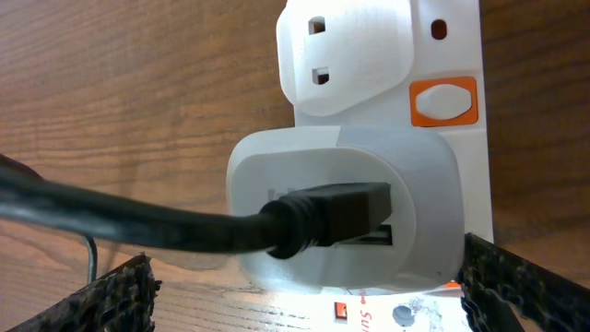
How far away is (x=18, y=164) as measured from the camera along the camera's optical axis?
227 mm

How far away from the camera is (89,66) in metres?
0.200

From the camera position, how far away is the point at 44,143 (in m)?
0.224

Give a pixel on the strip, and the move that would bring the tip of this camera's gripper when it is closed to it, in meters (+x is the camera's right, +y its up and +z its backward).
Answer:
(369, 55), offset (0.026, 0.071, -0.005)

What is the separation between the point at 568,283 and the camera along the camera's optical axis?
0.061m

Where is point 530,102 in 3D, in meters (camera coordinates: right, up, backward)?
(0.087, 0.023, -0.108)

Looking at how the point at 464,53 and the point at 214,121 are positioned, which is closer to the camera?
the point at 464,53

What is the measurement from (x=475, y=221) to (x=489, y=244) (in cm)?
1.9

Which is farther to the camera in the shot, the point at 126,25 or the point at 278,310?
the point at 126,25

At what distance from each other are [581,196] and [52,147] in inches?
12.00

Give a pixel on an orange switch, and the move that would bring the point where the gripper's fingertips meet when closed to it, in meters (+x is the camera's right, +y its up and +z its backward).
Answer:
(443, 100), offset (0.049, 0.056, -0.002)

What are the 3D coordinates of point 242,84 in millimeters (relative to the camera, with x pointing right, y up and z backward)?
(-26, 42, -155)

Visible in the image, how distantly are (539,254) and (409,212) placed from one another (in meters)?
0.078

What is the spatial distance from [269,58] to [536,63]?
0.109 metres

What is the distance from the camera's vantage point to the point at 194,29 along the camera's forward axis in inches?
6.48

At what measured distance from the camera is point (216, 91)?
6.36 inches

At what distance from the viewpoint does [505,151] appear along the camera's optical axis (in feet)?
0.366

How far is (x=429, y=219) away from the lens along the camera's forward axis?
0.070 metres

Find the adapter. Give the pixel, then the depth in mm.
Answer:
(429, 203), 71 mm

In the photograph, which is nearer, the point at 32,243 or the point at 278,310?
the point at 278,310
